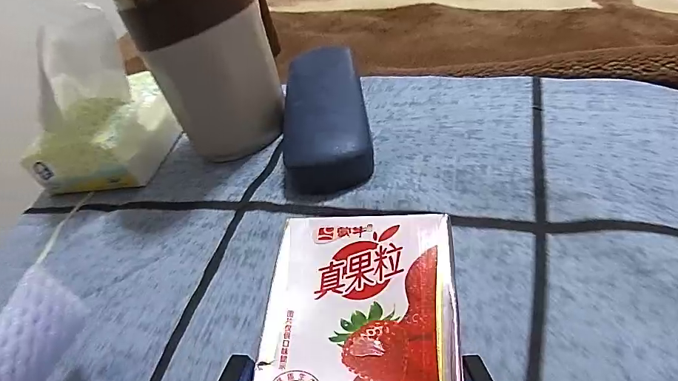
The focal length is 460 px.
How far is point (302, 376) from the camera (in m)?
0.11
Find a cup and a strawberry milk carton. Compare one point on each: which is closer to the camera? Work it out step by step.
Cup: at (197, 22), depth ≈ 24.7 cm
Strawberry milk carton: at (358, 379), depth ≈ 10.6 cm
Depths: 10.6 < 24.7
Closer to the camera: strawberry milk carton
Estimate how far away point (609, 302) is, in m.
0.17
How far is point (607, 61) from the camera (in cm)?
33.0
